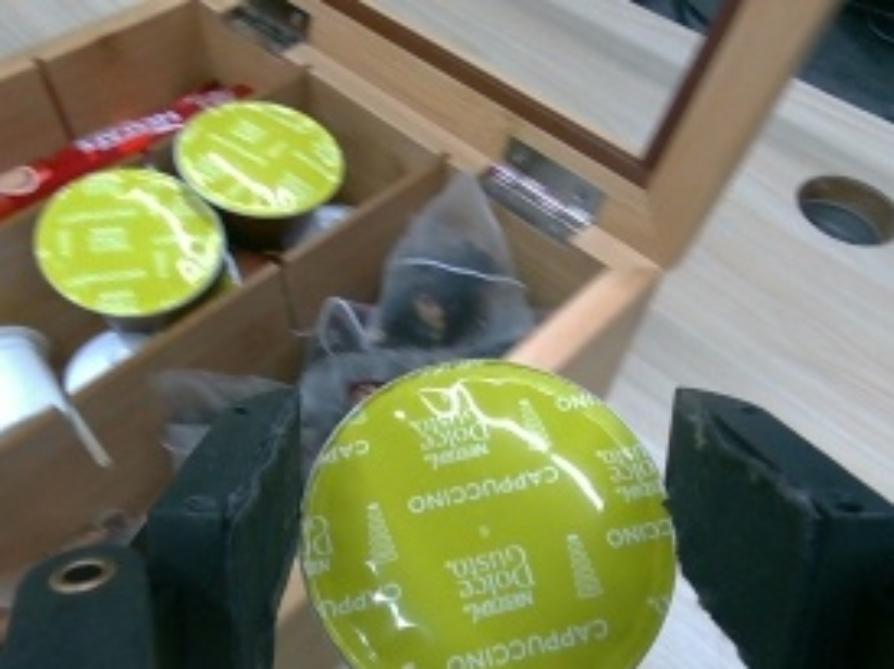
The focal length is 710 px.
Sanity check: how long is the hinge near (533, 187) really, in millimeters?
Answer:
around 37mm
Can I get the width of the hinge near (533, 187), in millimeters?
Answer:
I'd say 19mm.
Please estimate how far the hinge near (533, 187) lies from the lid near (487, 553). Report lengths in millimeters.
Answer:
Best guess: 172mm.
